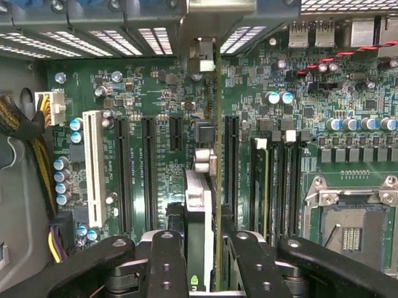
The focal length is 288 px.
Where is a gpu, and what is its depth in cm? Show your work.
Location: (198, 233)
Endpoints: (186, 230), (212, 230)
Span in the image = 212 - 186 = 26 px
Real span ≈ 1.2 cm
Distance from the camera = focal length * real span / span in the image = 288 * 1.2 / 26 = 13.3 cm
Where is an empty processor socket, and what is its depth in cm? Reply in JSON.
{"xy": [352, 225], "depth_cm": 22.1}
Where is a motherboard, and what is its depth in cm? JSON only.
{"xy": [356, 102], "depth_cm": 21.2}
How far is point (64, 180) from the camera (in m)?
0.216
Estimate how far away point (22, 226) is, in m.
0.190
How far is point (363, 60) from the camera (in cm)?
20.8
